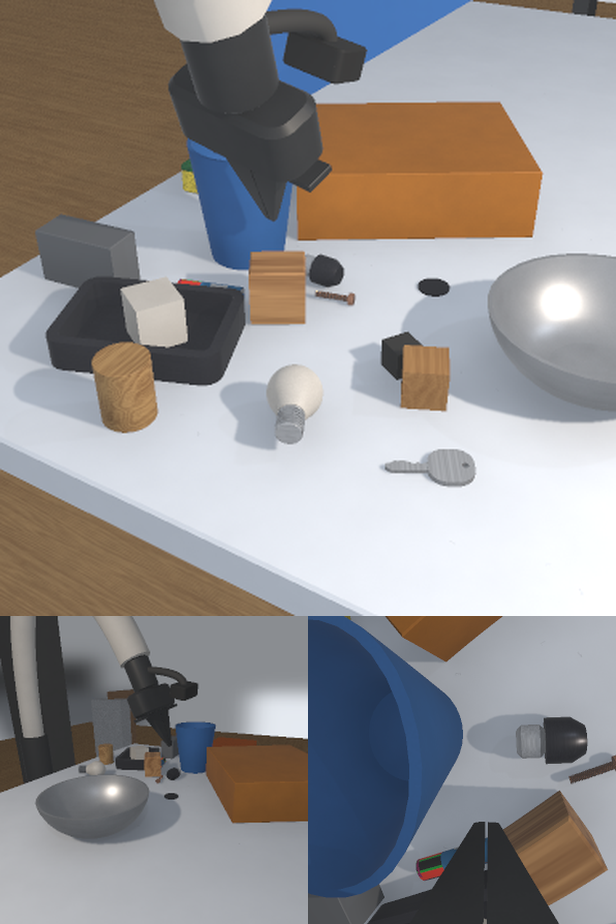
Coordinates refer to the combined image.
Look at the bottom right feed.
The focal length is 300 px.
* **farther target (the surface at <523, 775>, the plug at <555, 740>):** The surface at <523, 775>.
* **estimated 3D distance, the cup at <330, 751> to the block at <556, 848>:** 11.7 cm.
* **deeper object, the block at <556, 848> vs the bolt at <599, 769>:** The bolt.
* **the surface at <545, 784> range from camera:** 15.6 cm.
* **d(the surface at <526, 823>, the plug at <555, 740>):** 4.5 cm.
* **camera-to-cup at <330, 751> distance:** 14.0 cm.
